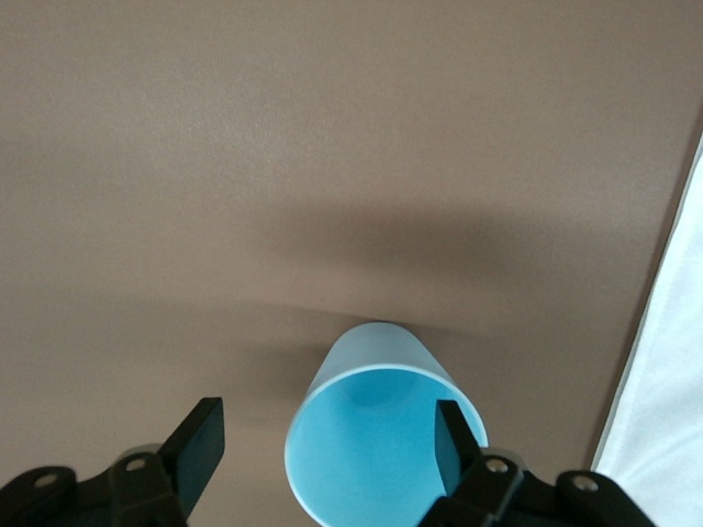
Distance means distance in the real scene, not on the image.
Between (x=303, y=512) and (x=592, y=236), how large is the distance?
22.9cm

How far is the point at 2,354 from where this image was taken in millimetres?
236

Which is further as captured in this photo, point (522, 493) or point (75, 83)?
point (75, 83)

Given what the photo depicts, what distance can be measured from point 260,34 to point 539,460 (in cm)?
27.9

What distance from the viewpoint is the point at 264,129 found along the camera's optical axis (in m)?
0.21

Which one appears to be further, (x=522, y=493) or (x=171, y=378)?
(x=171, y=378)

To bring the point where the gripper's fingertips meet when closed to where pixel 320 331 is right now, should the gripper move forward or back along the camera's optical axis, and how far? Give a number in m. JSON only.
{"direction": "forward", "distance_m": 0.070}

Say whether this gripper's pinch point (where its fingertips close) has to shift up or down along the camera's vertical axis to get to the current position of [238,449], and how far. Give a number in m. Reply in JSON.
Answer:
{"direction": "down", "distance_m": 0.044}

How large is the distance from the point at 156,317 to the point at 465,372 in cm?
17.4

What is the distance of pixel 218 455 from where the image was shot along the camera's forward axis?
0.15 metres

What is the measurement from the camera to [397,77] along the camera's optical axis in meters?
0.21

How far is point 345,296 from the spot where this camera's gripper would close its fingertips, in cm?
8.2

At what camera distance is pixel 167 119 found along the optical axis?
0.702 feet

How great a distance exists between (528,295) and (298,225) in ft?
0.43

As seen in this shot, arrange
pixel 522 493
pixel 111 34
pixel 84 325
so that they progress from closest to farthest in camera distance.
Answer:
pixel 522 493 < pixel 111 34 < pixel 84 325

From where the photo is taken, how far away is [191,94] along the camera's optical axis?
0.696ft

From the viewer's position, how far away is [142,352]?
0.24 metres

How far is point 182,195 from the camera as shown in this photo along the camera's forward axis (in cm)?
22.1

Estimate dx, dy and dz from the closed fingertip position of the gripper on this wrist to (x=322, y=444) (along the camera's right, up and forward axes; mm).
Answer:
(-4, -15, 21)

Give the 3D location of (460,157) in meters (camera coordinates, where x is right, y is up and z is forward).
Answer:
(0.054, 0.057, 0.218)

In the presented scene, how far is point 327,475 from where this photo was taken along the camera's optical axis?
6.77 inches

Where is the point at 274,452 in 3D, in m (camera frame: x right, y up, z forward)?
(-0.047, -0.108, 0.248)

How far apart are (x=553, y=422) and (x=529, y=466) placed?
3.0cm

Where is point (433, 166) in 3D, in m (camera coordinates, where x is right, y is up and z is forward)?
(0.040, 0.053, 0.219)

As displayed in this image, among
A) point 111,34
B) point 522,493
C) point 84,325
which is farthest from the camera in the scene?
point 84,325

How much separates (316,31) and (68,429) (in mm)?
259
